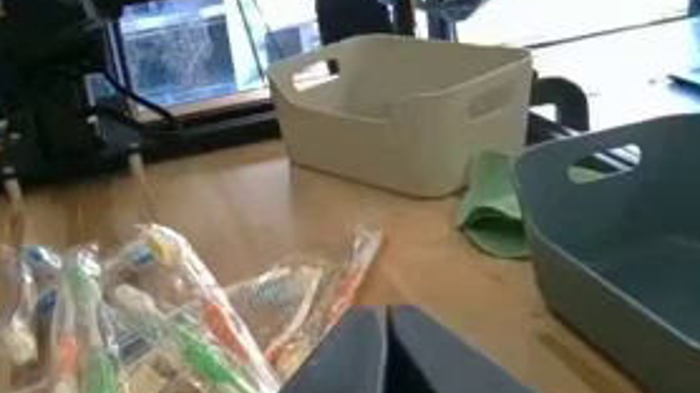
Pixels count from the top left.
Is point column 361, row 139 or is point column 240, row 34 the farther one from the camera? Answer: Point column 240, row 34
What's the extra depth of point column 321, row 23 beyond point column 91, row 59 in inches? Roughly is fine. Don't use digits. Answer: One hundred five inches
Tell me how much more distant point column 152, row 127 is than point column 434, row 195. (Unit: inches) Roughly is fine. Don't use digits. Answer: Seven inches
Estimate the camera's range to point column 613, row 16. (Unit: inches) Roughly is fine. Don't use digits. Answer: One hundred seventy-one inches
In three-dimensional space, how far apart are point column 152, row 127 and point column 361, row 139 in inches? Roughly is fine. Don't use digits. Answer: Ten inches
